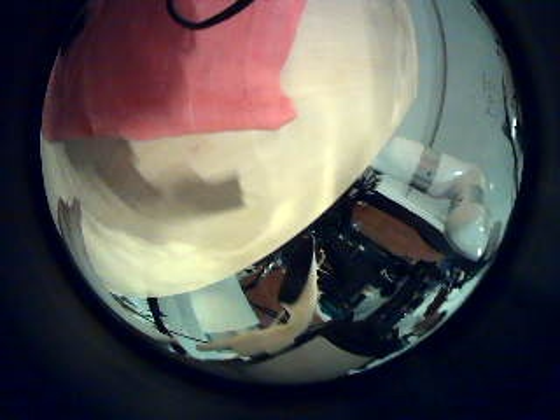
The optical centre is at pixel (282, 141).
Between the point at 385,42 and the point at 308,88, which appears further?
the point at 385,42

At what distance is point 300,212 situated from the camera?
12.4 cm

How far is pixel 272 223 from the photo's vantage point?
0.346 ft

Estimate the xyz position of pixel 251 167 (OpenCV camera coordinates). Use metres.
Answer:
(-0.018, 0.015, 0.075)

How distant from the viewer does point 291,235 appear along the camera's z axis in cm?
13.5

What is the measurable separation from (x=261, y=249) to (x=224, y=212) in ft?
0.262

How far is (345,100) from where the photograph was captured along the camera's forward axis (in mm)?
102

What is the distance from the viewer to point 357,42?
3.49 inches

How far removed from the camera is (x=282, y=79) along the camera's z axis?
0.067 meters

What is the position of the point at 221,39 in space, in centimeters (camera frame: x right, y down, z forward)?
(-2.6, -4.4, 4.5)

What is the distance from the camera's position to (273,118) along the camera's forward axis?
7.2cm

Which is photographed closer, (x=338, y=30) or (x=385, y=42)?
(x=338, y=30)

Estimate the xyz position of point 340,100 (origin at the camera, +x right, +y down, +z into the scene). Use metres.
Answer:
(0.047, -0.033, 0.098)

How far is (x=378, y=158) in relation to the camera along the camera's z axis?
0.250 metres

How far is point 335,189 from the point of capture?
0.489 feet

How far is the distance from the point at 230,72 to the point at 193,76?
0.053 ft

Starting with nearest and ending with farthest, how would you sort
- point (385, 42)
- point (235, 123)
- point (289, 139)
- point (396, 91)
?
point (235, 123)
point (289, 139)
point (385, 42)
point (396, 91)

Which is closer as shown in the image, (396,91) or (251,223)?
(251,223)

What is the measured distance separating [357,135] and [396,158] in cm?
18.0

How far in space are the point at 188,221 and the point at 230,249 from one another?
0.178ft

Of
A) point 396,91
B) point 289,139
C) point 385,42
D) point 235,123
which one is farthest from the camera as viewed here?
point 396,91

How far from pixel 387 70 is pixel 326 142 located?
0.151m

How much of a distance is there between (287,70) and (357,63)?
0.077m
